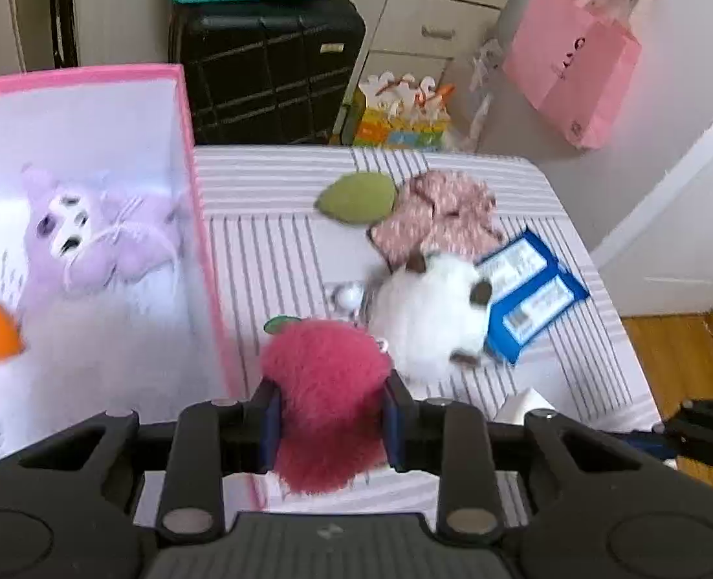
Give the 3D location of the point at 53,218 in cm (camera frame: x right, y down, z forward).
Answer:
(-17.8, -4.1, 24.3)

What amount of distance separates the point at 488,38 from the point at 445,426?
4.294 feet

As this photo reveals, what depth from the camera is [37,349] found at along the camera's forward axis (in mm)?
237

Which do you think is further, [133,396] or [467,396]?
[467,396]

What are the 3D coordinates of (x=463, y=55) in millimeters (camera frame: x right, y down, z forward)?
(295, -622, 1168)

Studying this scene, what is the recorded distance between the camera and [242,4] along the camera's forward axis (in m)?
0.702

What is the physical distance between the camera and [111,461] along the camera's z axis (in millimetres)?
75

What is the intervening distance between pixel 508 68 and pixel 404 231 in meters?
0.869

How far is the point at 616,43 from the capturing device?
72.8 centimetres

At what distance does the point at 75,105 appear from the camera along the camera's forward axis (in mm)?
232

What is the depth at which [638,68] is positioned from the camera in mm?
754

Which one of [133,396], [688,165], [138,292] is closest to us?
[133,396]

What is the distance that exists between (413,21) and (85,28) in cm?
76.0

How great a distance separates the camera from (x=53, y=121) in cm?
23.4

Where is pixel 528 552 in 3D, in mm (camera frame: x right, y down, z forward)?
(23, 34, 53)

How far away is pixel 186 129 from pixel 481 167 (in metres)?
0.312

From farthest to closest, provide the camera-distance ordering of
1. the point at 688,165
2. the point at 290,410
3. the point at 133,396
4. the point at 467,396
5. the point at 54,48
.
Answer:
the point at 54,48 → the point at 688,165 → the point at 467,396 → the point at 133,396 → the point at 290,410

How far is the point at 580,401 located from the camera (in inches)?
13.51

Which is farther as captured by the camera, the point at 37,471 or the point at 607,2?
the point at 607,2

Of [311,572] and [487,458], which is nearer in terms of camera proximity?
[311,572]

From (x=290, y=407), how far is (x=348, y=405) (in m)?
0.016

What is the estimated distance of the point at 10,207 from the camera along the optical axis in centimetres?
26.9

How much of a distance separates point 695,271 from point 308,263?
4.377 ft
